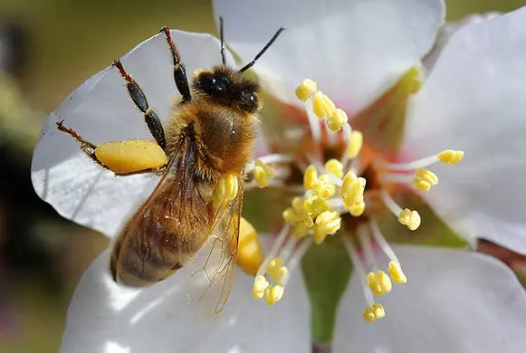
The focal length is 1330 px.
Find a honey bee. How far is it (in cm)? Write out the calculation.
Position in the image: (190, 174)
Endpoints: (166, 277), (220, 19)
Size in pixels = sqrt((220 - 166)^2 + (277 - 19)^2) = 264 px
Physical size: about 1.4 cm
Depth = focal length * physical size / size in pixels = 1330 * 1.4 / 264 = 7.1 cm
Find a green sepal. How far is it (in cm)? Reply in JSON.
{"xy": [325, 284], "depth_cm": 8.0}
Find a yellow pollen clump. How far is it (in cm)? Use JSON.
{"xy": [130, 156], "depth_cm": 6.9}
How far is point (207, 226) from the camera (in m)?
0.069
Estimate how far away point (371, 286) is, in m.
0.076
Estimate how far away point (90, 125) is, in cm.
7.2
